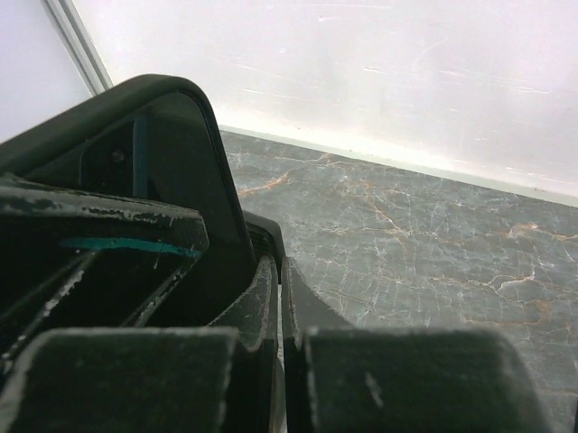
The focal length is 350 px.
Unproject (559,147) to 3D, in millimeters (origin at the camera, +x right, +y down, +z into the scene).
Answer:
(288, -74, 370)

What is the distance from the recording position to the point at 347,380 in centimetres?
3.2

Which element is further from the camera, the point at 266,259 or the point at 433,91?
the point at 433,91

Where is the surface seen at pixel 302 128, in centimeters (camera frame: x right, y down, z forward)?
(2.1, -12.6, 50.3)

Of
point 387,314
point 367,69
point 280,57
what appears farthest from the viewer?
point 280,57

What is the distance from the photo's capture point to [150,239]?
0.081 meters

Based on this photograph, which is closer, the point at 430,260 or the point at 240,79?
the point at 430,260

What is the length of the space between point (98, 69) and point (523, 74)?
61.7 cm

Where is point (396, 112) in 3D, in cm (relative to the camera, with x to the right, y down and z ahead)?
(13.1, -12.7, 42.5)

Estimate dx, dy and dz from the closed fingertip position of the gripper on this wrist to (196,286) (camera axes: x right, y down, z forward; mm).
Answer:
(-27, 1, -36)

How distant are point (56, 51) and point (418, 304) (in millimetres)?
630

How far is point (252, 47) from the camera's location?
1.475ft

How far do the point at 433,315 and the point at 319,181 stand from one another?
0.201 metres

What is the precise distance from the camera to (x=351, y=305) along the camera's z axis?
32.0cm

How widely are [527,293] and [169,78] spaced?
1.139 ft

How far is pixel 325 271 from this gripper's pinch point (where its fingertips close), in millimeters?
204

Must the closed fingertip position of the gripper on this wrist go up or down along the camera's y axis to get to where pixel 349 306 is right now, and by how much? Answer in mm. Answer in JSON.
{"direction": "down", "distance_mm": 60}

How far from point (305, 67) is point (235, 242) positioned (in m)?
0.372

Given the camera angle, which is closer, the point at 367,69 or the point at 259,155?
the point at 367,69

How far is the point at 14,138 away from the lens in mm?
62

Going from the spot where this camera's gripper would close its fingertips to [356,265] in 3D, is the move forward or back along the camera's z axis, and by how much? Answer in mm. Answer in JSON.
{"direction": "forward", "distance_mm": 199}

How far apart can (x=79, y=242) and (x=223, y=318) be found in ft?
0.122

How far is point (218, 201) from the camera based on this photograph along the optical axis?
10.8 centimetres

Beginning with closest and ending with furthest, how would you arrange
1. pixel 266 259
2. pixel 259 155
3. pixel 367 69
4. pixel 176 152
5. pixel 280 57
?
pixel 176 152, pixel 266 259, pixel 367 69, pixel 280 57, pixel 259 155

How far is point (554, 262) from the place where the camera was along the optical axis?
0.328m

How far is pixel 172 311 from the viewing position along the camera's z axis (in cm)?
10.5

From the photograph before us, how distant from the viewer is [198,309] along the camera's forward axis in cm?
11.7
